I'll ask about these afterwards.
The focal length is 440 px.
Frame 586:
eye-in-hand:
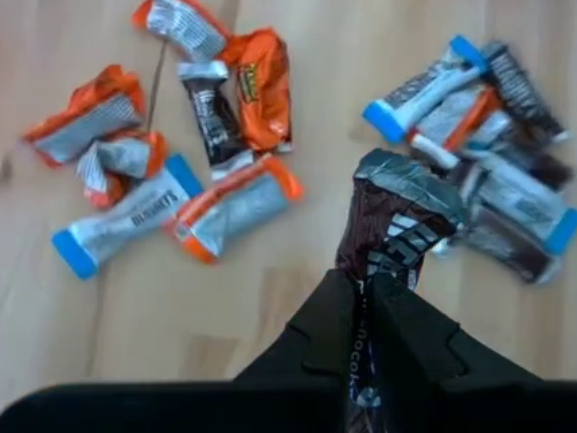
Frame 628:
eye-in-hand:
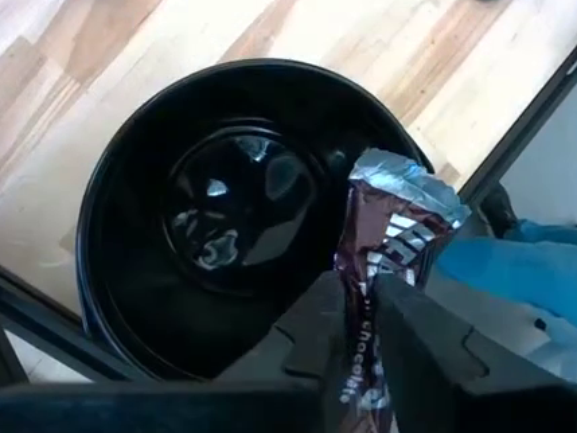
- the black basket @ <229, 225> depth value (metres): 0.263
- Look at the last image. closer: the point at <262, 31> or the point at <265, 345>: point at <265, 345>
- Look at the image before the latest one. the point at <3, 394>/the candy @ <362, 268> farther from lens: point at <3, 394>
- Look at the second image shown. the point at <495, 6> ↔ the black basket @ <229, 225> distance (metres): 0.246
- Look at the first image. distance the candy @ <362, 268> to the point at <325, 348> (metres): 0.040
